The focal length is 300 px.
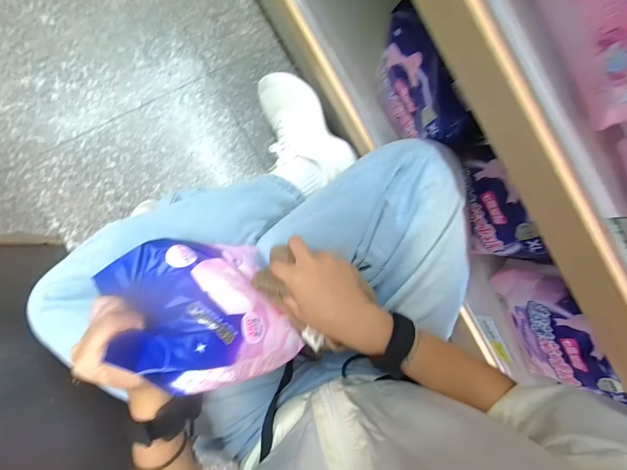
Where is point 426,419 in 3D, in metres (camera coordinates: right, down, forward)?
(0.102, 0.166, 0.273)

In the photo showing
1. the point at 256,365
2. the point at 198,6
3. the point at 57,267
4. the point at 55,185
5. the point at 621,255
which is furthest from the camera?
the point at 198,6

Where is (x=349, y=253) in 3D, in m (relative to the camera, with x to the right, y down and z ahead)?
(0.045, 0.024, 0.377)

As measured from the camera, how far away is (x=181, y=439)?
30.9cm

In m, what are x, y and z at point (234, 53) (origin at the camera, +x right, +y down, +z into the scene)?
(-0.158, -0.362, 0.604)

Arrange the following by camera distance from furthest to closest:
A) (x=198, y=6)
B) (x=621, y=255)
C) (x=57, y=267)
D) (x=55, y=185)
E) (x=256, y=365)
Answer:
(x=198, y=6)
(x=55, y=185)
(x=57, y=267)
(x=256, y=365)
(x=621, y=255)

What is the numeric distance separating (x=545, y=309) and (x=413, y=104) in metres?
0.301

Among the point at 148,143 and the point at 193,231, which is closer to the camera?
the point at 193,231

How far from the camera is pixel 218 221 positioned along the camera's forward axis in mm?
411

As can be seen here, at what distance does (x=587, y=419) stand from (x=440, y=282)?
7.30 inches

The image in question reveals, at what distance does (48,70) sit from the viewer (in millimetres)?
551

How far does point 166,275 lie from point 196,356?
87 mm

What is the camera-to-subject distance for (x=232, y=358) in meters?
0.269

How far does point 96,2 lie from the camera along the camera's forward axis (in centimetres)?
57.0

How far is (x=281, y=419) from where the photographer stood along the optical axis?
395 millimetres

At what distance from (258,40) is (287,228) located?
440 millimetres

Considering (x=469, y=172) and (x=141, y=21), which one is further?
(x=141, y=21)

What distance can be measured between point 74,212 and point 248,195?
34.9 cm

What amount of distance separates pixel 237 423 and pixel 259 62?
63.3 cm

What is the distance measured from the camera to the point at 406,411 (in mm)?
289

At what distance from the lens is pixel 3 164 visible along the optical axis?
1.751ft

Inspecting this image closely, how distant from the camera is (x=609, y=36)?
6.80 inches
